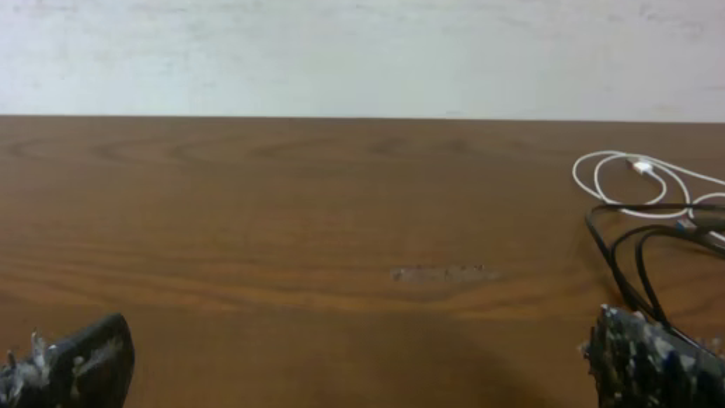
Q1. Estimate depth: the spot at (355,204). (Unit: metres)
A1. 0.439 metres

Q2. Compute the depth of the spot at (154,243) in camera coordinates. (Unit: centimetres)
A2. 38.8 centimetres

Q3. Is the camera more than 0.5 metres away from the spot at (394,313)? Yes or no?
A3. No

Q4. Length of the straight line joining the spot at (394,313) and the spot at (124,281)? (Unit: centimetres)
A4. 21.0 centimetres

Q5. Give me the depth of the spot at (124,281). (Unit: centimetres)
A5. 34.9 centimetres

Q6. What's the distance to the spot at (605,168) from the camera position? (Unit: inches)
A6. 19.6 inches

